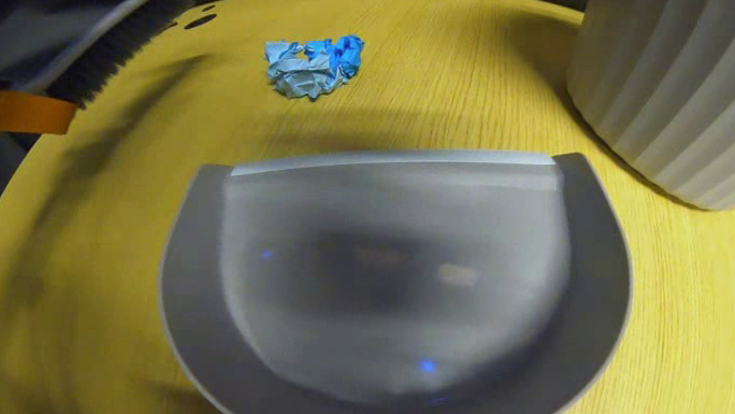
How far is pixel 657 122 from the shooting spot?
0.425ft

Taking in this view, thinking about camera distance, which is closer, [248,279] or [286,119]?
[248,279]

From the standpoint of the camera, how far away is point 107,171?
232mm

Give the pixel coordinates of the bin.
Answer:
(700, 87)

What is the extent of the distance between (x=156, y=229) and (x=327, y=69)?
0.158 metres

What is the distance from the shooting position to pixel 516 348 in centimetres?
11.8

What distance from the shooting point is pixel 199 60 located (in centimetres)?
30.1

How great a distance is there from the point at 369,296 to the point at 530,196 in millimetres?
92

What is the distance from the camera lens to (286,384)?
0.123 m

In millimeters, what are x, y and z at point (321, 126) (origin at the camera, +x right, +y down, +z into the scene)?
(-29, -59, 213)

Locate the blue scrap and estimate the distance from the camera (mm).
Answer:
[314, 65], 209 mm

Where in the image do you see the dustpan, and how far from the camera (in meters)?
(393, 280), 0.144 meters

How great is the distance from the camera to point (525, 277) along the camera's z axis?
13.4 centimetres

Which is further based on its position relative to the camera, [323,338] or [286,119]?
[286,119]

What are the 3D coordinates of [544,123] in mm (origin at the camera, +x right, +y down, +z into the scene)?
(111, -68, 198)

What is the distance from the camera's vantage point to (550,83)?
0.222 meters

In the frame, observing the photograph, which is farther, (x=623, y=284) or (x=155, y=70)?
(x=155, y=70)

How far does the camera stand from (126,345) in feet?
0.490

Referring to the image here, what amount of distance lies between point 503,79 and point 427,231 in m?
0.161

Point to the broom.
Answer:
[114,43]

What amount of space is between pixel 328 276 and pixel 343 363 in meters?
0.044
